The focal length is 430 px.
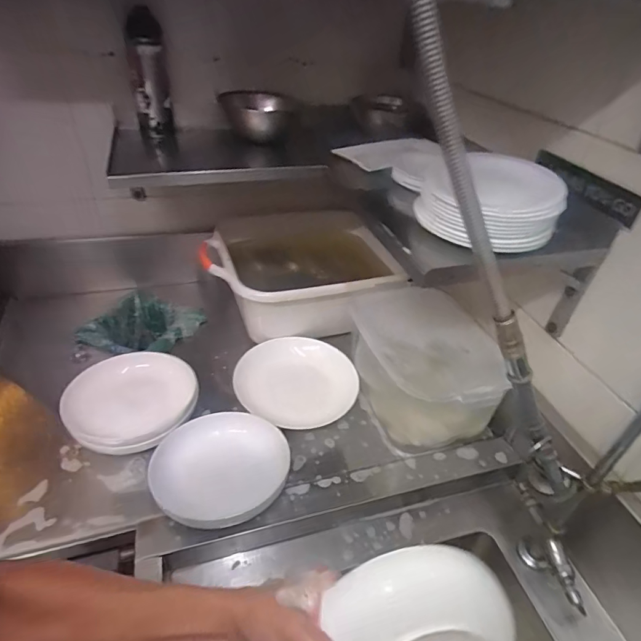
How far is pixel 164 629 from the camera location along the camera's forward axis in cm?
36.2

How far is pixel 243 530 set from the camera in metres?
0.639

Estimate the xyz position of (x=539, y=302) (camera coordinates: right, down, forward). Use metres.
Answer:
(0.372, -0.031, 0.726)

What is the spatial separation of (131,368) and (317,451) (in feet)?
1.293

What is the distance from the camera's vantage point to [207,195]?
99.6 centimetres

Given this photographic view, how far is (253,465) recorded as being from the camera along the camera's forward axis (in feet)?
2.525

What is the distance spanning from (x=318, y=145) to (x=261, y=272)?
0.301m

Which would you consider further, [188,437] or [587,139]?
[188,437]

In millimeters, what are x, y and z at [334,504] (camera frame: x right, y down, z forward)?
(22, 298, 692)

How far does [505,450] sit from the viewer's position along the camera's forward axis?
79.7 cm

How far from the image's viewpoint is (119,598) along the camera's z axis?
37.2 centimetres

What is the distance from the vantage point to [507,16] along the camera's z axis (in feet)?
1.873

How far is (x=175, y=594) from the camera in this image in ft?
1.240

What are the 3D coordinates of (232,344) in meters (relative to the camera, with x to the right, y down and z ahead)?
(-0.200, 0.055, 0.968)

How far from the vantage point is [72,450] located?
28.39 inches

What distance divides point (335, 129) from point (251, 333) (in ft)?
1.530

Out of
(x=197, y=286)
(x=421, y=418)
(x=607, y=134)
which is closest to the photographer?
(x=607, y=134)

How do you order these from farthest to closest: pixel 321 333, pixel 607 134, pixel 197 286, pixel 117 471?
1. pixel 197 286
2. pixel 321 333
3. pixel 117 471
4. pixel 607 134

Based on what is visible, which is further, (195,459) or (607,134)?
(195,459)

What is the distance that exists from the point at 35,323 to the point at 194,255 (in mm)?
416

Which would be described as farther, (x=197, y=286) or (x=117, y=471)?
(x=197, y=286)

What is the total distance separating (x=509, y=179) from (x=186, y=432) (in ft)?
2.222

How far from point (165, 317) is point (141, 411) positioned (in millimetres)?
313
